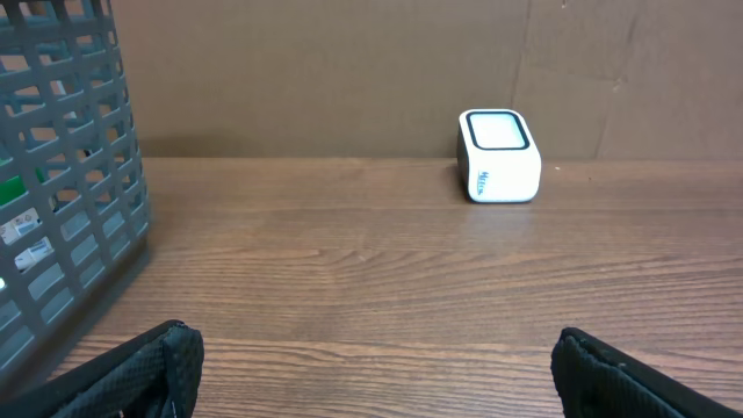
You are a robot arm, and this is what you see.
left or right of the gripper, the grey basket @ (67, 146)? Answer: left
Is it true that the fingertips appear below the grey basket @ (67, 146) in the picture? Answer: yes
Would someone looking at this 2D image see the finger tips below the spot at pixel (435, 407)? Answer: no
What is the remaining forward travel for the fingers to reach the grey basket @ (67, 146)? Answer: 18.4 centimetres
